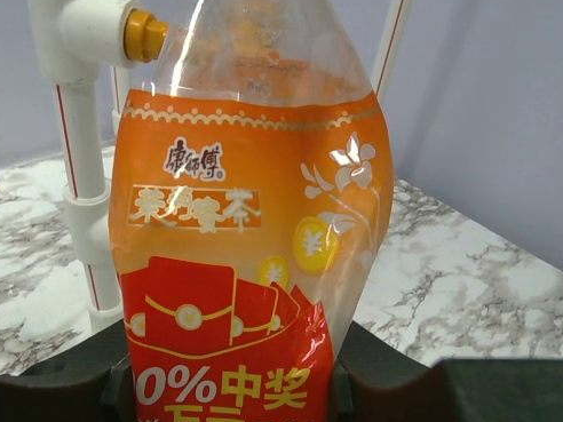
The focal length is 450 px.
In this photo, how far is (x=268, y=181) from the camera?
0.08 m

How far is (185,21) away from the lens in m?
0.08

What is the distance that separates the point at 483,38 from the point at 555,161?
0.661ft

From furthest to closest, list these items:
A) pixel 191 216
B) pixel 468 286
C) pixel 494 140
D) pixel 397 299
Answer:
pixel 494 140, pixel 468 286, pixel 397 299, pixel 191 216

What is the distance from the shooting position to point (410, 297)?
540 millimetres

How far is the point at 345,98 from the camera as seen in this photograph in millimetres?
90

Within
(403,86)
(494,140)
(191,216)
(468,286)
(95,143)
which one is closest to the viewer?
(191,216)

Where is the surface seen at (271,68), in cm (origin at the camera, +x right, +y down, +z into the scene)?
(-0.2, -2.6, 8.4)

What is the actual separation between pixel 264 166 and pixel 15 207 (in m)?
0.59

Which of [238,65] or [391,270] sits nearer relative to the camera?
[238,65]

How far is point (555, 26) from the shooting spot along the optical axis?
0.59 metres

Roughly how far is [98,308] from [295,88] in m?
0.36

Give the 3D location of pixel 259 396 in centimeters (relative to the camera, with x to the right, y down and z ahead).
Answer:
(-0.4, 3.1, 7.3)

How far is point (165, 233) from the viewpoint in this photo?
2.77 inches

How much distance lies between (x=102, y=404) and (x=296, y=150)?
0.05 m

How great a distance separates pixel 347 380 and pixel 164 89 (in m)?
0.06

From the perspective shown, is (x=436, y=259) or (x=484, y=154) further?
(x=484, y=154)

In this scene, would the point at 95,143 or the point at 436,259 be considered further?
the point at 436,259

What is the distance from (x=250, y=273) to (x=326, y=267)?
0.01m

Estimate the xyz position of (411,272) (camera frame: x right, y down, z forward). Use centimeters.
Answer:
(16.5, 7.9, 57.6)

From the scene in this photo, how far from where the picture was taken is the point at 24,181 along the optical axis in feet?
2.00

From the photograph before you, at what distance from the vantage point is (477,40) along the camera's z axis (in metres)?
0.66

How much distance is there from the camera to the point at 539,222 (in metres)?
0.68
